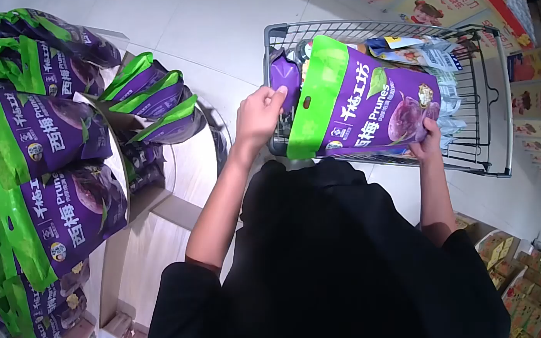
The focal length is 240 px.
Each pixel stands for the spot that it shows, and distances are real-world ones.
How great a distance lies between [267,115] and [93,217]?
1.158 feet

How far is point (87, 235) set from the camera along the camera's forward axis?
29.9 centimetres

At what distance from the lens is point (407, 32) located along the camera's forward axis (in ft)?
1.850

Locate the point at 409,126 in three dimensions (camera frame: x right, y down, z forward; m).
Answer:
(0.253, -0.071, 0.372)

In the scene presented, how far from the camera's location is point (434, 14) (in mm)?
943

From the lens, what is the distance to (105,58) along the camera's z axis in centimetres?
45.4

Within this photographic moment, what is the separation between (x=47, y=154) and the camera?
234 mm

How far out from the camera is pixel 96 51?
39.8 cm

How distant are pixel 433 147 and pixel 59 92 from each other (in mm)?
803

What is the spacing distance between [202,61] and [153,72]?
75.0 cm

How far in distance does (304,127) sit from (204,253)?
0.262 m

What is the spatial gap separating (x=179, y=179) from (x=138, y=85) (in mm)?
359

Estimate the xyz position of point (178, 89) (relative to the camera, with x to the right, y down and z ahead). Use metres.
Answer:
(-0.235, -0.203, 0.557)

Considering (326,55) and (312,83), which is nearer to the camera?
(326,55)

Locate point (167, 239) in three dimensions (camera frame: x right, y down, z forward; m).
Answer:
(-0.283, 0.203, 0.602)

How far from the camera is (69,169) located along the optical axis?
0.291 m

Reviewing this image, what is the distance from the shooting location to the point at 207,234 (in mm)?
378

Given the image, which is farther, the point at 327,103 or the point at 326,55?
the point at 327,103

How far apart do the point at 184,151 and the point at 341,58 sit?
62.3 cm

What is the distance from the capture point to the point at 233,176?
0.384 m
